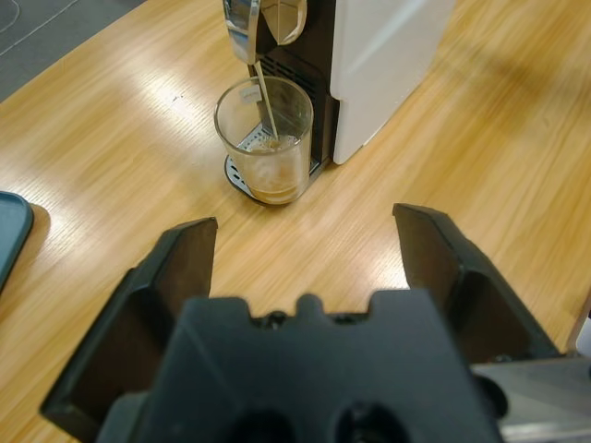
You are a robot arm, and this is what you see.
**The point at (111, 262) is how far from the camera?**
27.4 cm

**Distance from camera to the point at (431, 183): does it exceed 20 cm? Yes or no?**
yes

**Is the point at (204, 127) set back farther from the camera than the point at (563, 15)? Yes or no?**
no

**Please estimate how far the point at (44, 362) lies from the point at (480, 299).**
34.2 cm

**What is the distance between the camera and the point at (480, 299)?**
7.6 cm

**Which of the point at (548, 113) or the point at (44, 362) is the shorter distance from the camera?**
the point at (44, 362)

